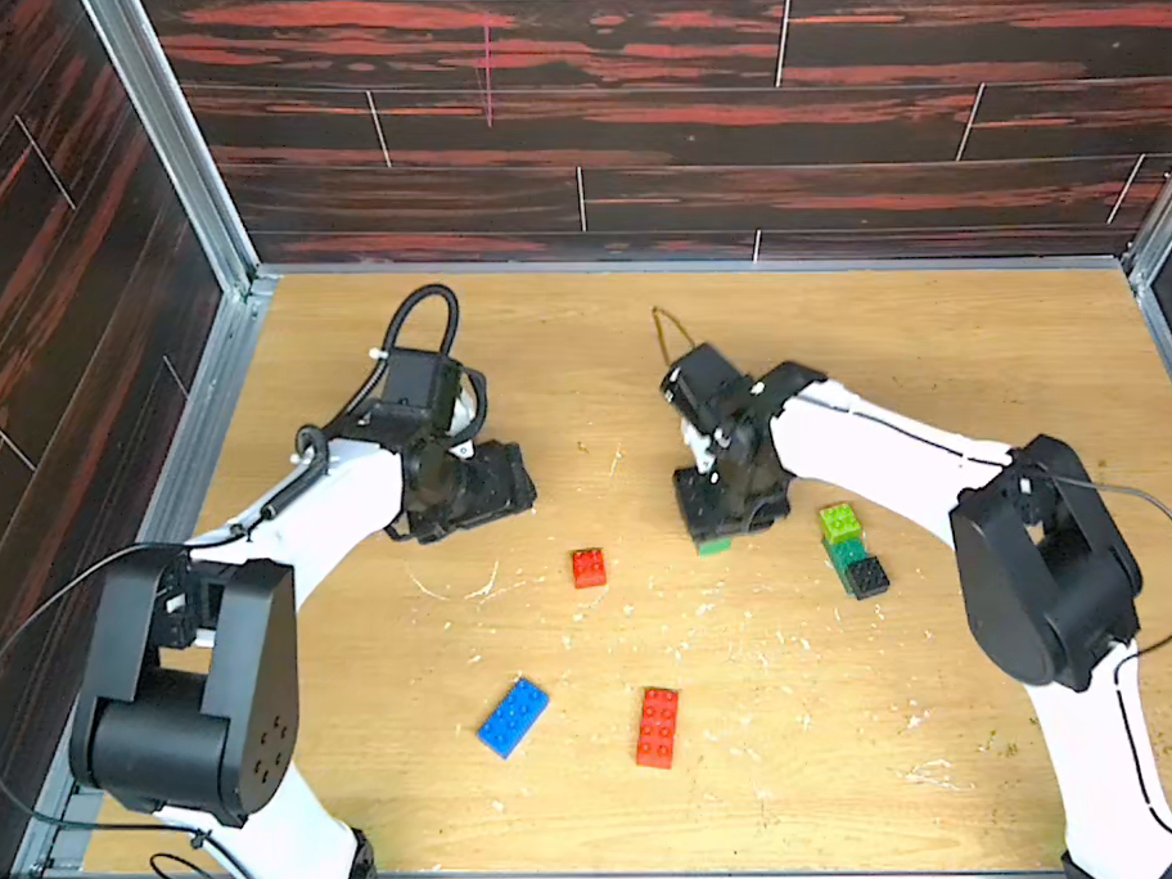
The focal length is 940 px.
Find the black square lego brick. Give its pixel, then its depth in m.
(866, 577), 0.916 m
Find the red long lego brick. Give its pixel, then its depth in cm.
(656, 745), 83.4 cm
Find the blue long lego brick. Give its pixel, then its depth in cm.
(521, 707), 85.2 cm
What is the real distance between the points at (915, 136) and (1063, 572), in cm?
64.2
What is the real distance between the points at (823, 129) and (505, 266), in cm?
44.0
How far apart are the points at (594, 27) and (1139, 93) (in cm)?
61.0
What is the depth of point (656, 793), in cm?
83.1
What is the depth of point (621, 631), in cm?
92.0
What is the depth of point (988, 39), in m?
0.99
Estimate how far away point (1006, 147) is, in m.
1.10
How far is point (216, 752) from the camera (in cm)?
46.1
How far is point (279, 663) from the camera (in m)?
0.49
